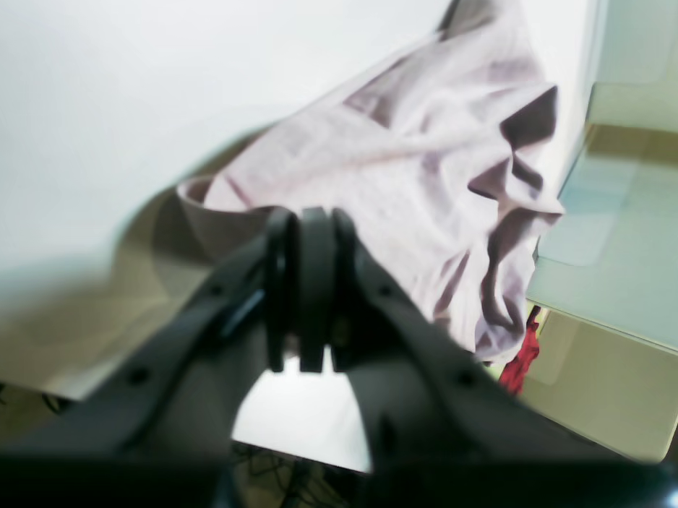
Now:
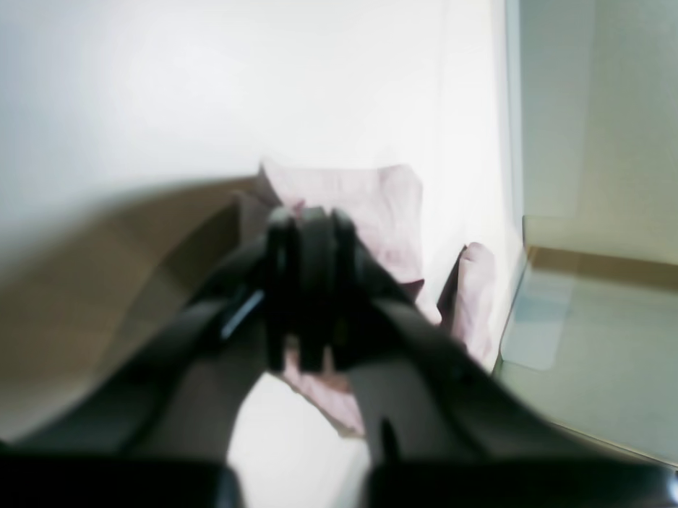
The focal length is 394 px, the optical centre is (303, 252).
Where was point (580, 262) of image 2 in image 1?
[646, 146]
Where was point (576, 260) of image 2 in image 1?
[641, 143]
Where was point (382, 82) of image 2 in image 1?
out of view
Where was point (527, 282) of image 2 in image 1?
[579, 171]
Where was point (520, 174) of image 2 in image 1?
[603, 22]
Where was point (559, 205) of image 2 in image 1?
[643, 67]
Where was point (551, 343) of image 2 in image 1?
[598, 237]
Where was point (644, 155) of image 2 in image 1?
out of view
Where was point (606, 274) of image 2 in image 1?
[675, 160]
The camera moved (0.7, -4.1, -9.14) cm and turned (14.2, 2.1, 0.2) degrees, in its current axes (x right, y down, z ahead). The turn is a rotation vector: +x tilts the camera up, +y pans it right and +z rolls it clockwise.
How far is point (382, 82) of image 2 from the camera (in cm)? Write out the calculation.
Match in image 1: out of view, so can't triangulate
Depth by eye: about 34.6 cm
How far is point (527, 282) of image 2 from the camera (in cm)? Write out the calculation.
Match in image 1: (579, 171)
Lens distortion: small
With the camera's turn undone = (579, 171) rotated by (-14.2, -2.1, -0.2) degrees = (553, 270)
Shift in x = 553 - 527 = 26 px
Pixels from centre = 553 - 303 = 250 px
Depth = (focal length * move right - pixels from centre * move ahead) / shift = (394 * 0.7 - 250 * (-9.14)) / 26 = (275.8 - (-2285)) / 26 = 2560.8 / 26 = 98.5 cm
